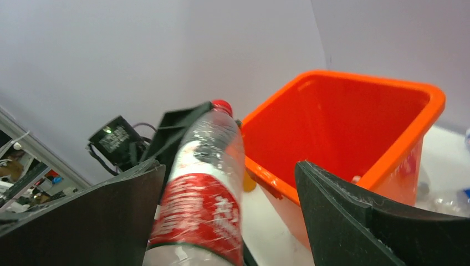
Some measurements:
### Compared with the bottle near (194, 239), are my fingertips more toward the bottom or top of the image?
top

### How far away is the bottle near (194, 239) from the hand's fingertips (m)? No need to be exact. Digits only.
0.05

